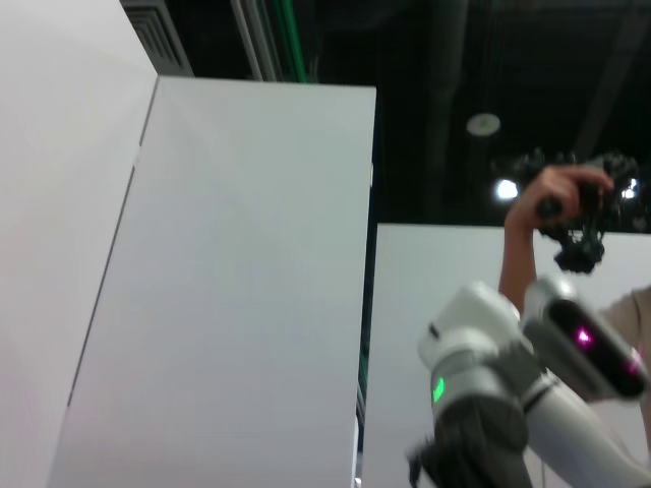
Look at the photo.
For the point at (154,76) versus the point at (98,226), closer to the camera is the point at (98,226).
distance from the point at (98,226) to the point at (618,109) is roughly 3407mm
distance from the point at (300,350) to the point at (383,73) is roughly 2521mm
